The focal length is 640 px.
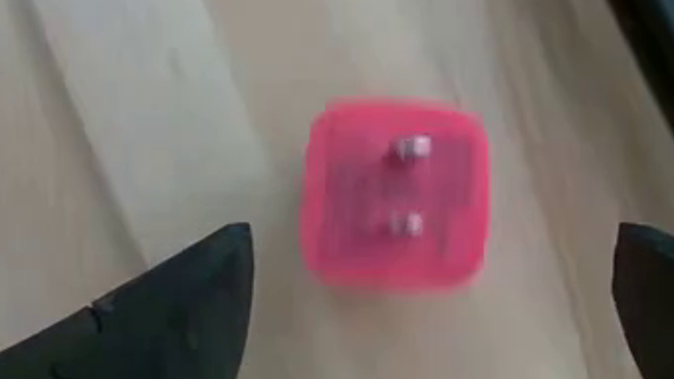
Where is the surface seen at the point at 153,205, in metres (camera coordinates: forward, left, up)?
(0.155, 0.042, -0.003)

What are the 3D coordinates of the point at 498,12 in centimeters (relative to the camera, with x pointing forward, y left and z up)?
(16.1, -4.2, 4.5)

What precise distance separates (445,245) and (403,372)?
0.048 m

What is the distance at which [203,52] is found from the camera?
159 mm

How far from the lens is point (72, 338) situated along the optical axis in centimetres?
7.0

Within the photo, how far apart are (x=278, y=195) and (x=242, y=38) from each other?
0.130 feet

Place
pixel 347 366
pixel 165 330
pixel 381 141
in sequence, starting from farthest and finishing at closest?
pixel 347 366, pixel 381 141, pixel 165 330

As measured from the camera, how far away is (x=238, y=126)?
0.516 ft

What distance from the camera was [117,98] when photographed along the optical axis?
0.158 m

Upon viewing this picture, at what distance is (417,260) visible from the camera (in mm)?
116

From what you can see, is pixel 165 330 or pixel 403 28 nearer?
pixel 165 330

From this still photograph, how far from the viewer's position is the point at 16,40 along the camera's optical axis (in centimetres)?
15.9

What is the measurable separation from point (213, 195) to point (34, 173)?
0.041 m

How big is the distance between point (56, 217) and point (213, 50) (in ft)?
0.174

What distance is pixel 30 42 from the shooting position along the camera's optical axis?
15.9cm

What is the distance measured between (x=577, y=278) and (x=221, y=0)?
0.111 m

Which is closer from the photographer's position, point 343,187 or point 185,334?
point 185,334

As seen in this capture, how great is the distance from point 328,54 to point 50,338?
0.105 metres

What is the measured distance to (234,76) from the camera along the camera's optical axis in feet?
0.521

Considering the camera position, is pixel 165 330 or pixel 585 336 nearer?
pixel 165 330

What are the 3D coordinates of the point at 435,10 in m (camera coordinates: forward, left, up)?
(0.161, -0.025, 0.045)

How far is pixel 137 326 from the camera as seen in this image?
7.2cm

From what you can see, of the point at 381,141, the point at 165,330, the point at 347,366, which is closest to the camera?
the point at 165,330
